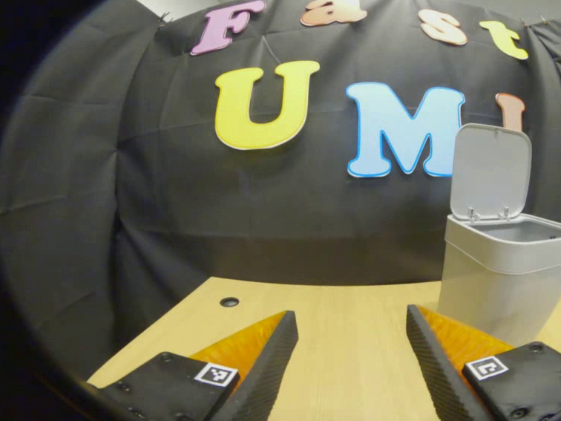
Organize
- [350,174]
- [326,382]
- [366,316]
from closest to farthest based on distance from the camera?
[326,382], [366,316], [350,174]

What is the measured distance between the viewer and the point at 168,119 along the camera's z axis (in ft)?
2.43

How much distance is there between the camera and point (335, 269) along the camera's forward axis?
2.370ft

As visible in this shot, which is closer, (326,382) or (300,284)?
(326,382)

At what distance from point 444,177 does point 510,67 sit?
740mm

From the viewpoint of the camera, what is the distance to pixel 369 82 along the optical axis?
0.60 m

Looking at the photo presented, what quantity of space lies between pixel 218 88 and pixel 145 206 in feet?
1.76

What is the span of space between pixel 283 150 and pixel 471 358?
27.26 inches

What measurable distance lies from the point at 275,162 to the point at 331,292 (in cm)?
47.1

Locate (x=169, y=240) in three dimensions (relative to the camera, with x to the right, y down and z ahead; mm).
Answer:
(-418, 120, 810)

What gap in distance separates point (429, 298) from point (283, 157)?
0.63m

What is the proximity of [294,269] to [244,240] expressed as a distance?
19.1 cm

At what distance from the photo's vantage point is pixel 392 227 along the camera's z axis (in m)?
0.67

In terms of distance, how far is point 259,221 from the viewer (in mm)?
734

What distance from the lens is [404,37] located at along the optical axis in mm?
550

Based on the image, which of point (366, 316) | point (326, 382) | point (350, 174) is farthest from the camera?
point (350, 174)

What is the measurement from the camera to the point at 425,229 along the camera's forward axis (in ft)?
2.12

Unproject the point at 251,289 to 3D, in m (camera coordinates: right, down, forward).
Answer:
(-0.104, 0.279, 0.717)

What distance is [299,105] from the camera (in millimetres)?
658

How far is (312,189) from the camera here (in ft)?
2.27

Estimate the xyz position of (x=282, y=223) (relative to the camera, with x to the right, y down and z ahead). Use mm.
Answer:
(5, 46, 724)

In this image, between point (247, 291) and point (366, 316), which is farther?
point (247, 291)

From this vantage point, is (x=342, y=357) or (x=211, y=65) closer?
(x=342, y=357)
